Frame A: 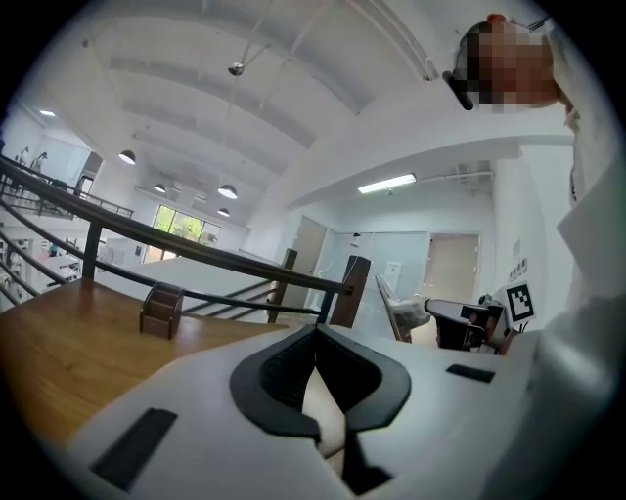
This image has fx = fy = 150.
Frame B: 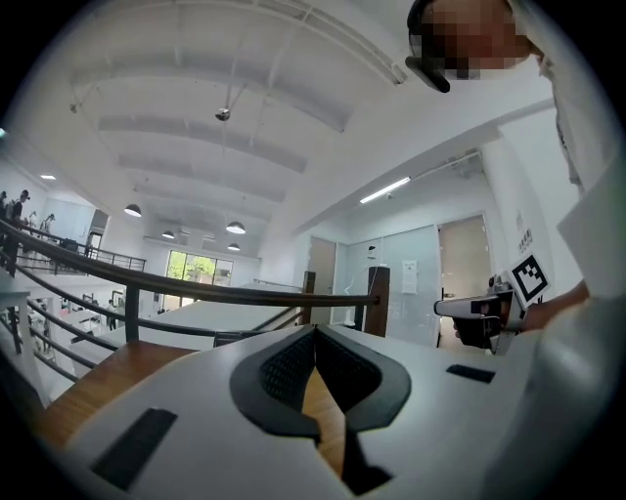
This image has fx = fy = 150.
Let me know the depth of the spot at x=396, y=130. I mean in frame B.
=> 1.16 m
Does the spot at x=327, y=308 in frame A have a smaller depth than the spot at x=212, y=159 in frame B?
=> Yep
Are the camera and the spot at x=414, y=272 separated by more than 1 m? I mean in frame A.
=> Yep
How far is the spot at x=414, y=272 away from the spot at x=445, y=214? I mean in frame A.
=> 1.29 m
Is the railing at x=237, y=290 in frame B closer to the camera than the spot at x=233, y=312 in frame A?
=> Yep
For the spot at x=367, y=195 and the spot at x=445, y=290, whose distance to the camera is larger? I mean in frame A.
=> The spot at x=367, y=195
